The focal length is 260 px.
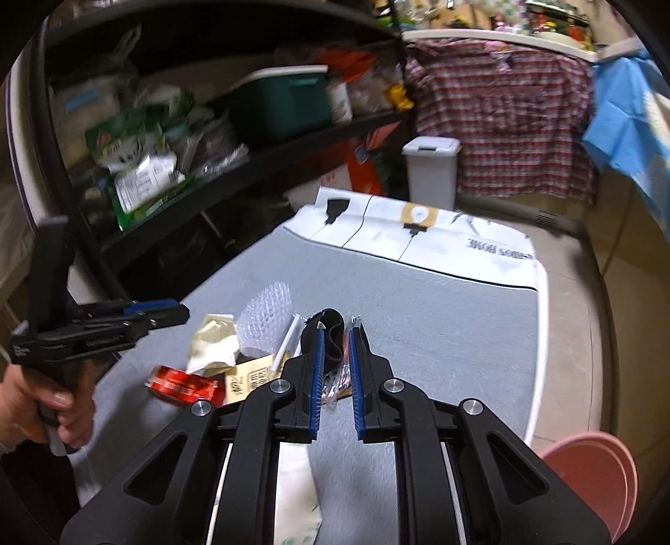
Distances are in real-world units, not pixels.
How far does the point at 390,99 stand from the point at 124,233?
1.025m

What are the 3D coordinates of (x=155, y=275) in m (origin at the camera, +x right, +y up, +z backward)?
(-0.369, 0.000, -0.438)

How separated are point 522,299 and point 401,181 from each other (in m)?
0.920

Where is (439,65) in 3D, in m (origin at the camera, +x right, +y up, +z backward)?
(0.404, 0.809, -0.685)

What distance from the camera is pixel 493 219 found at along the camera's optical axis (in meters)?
0.943

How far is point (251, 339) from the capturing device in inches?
9.56

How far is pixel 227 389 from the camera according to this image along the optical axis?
21.4 cm

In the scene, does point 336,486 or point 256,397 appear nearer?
point 256,397

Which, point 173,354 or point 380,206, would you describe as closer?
point 173,354

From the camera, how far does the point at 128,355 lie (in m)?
0.270

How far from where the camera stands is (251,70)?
25.48 inches

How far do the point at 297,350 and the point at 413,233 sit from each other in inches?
10.34

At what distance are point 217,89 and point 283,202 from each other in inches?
19.01

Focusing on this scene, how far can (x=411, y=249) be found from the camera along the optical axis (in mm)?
373

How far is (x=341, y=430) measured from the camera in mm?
194

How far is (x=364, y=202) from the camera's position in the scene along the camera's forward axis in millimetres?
454

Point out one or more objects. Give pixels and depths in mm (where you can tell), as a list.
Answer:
- pink basin [595,474]
- cream paper [212,344]: 238 mm
- black packet [331,336]: 244 mm

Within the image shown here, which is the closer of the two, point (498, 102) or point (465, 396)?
point (465, 396)
